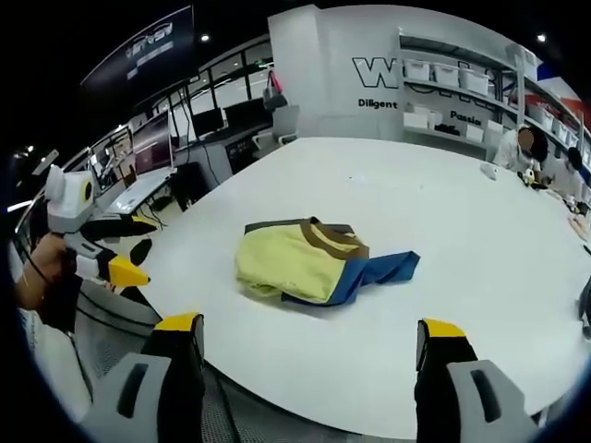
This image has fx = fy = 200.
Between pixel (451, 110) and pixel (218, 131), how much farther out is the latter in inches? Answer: ~39.6 inches.
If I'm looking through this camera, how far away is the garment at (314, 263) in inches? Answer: ~11.2 inches.
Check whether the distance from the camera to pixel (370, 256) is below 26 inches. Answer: Yes.
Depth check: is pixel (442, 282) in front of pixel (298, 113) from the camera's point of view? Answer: Yes.
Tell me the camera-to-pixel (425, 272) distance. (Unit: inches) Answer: ~11.2 inches.
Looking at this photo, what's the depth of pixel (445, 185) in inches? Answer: ~20.1 inches.
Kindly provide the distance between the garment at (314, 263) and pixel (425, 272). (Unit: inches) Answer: ~7.6 inches.
